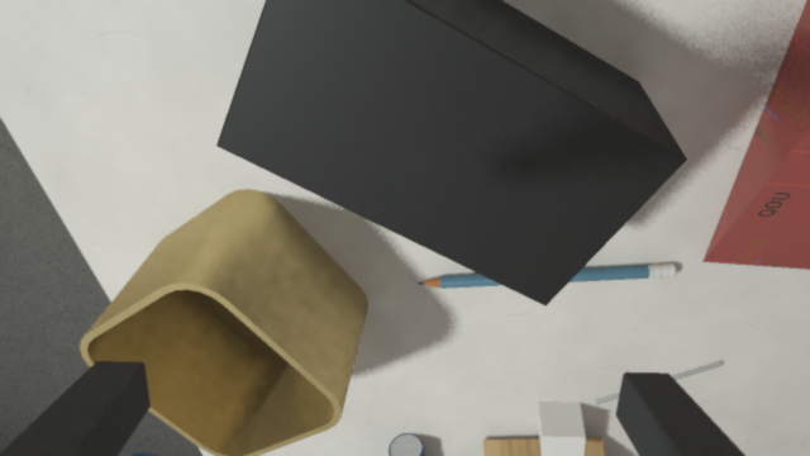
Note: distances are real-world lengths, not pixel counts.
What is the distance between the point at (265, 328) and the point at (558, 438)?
8.3 inches
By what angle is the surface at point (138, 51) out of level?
0 deg
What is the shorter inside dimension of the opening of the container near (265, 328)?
3.7 inches
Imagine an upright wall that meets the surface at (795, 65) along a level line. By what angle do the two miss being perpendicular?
90 deg
